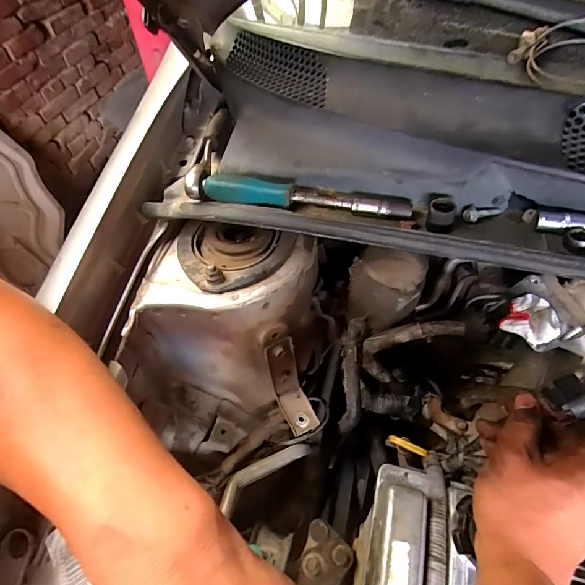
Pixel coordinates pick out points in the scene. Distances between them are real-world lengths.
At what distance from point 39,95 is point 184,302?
172.0cm

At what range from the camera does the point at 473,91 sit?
0.301 m

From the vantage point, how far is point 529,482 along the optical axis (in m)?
0.264

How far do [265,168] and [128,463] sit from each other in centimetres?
26.6

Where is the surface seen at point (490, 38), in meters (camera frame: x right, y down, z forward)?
(0.177, -0.228, 0.345)

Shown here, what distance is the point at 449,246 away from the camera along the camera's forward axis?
28.3cm

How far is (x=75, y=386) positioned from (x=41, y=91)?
181.8 centimetres

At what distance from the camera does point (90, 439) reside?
0.210 m

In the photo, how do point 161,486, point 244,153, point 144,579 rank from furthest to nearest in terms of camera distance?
point 244,153 > point 161,486 > point 144,579

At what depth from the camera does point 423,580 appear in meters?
0.323

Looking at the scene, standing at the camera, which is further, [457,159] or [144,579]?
[457,159]

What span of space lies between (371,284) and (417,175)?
134 millimetres

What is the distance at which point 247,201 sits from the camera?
350 millimetres

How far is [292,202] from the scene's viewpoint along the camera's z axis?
0.340 meters

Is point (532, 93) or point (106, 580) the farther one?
point (532, 93)

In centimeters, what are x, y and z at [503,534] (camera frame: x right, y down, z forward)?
(14.1, 16.2, 25.7)

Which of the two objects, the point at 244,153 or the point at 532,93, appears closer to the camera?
the point at 532,93

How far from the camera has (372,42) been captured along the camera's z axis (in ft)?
1.237

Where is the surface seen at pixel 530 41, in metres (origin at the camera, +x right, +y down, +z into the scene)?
(0.197, -0.207, 0.318)

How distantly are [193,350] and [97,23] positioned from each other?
2.029 meters

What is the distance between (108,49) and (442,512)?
7.926 feet

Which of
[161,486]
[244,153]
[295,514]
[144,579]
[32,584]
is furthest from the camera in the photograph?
[295,514]

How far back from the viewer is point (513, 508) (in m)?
0.262
